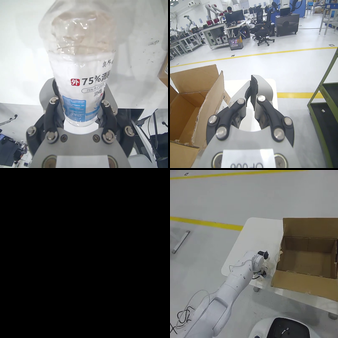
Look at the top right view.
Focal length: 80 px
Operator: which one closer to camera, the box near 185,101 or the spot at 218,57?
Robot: That's the box near 185,101.
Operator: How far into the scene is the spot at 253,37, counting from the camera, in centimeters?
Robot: 347cm.
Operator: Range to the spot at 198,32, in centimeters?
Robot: Close to 397cm.
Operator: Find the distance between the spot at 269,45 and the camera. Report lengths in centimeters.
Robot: Its depth is about 258cm.
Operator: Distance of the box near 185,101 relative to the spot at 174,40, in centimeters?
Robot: Approximately 544cm.
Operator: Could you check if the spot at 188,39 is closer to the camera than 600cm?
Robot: Yes
